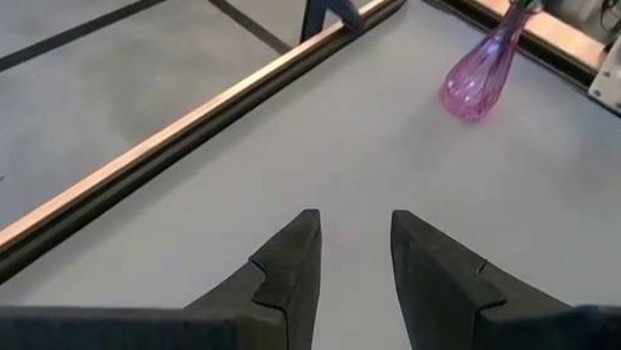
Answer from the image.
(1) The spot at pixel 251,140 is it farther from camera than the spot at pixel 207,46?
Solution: no
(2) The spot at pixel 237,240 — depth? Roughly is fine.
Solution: Maybe 37 centimeters.
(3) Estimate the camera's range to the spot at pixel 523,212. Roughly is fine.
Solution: 42 centimeters from the camera.
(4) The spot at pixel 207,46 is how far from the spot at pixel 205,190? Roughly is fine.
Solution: Straight line: 163 centimeters.
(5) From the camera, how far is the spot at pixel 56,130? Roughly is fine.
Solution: It's about 149 centimeters away.
